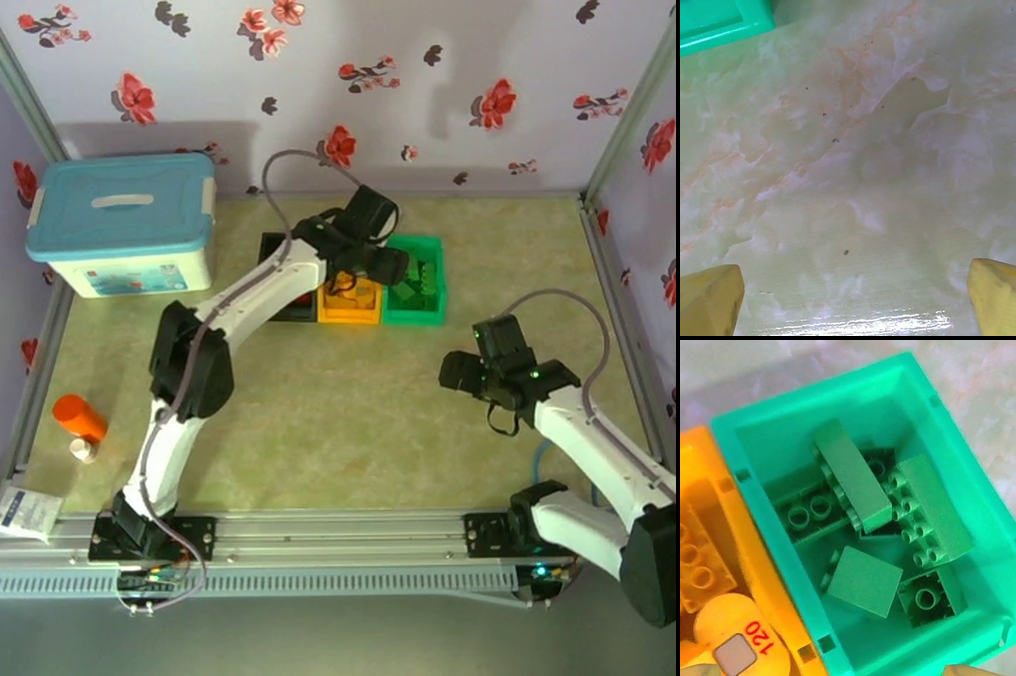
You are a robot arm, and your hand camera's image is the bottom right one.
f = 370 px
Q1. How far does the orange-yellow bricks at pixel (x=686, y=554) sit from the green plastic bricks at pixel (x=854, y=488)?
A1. I get 11.0 cm.

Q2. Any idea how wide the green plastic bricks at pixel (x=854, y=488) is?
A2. The green plastic bricks at pixel (x=854, y=488): about 2.5 cm.

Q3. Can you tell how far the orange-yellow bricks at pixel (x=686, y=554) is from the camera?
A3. The depth is 22.5 cm.

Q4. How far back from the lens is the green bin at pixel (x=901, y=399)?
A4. Somewhere near 21.8 cm.

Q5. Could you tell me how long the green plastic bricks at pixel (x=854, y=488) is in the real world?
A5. Around 6.8 cm long.

